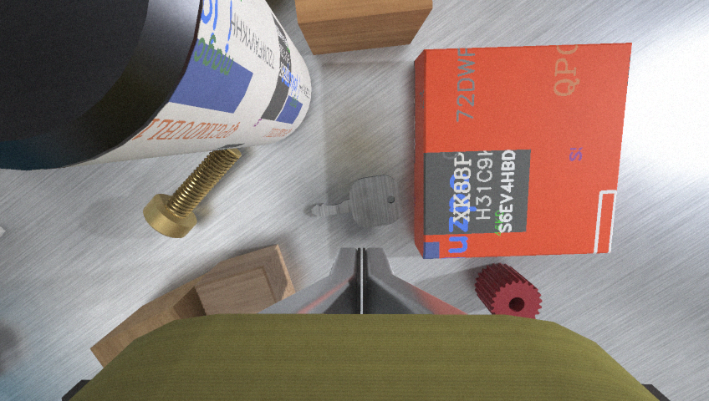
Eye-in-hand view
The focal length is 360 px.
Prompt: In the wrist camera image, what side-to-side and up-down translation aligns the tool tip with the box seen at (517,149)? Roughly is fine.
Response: right by 7 centimeters; up by 5 centimeters

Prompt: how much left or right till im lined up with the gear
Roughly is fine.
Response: right by 7 centimeters

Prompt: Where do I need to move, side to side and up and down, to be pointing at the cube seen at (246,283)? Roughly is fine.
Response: left by 5 centimeters; down by 1 centimeter

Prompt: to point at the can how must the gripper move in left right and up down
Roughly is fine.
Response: left by 3 centimeters; up by 7 centimeters

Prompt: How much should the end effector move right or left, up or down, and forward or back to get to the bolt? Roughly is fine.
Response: left by 8 centimeters; up by 3 centimeters; forward by 2 centimeters

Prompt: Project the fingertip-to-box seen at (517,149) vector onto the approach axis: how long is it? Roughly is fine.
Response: approx. 1 centimeter

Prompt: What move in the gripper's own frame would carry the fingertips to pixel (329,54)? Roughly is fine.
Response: left by 2 centimeters; up by 9 centimeters; forward by 3 centimeters

